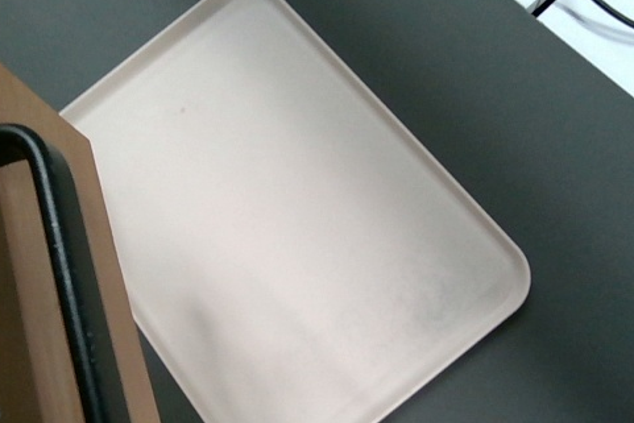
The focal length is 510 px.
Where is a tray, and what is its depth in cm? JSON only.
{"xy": [313, 268], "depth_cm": 41.4}
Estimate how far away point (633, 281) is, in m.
0.381
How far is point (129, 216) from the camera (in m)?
0.441
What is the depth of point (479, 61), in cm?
42.8
